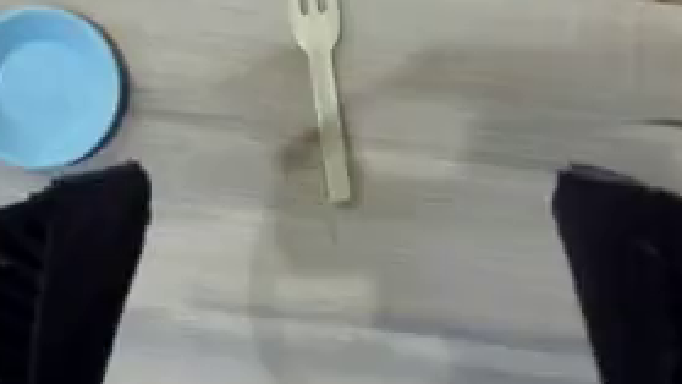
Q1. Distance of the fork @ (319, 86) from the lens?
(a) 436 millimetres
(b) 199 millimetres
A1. a

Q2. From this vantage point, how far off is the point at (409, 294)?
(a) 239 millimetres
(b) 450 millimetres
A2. b

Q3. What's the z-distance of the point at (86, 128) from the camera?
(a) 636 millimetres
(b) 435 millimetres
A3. b

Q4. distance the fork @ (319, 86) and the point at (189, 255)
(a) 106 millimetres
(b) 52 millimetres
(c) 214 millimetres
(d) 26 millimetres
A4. a

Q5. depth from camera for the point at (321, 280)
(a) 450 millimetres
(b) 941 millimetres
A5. a

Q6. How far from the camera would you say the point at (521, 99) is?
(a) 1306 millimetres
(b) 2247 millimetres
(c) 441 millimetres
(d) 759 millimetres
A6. c

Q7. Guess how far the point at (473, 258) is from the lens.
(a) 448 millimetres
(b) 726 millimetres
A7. a

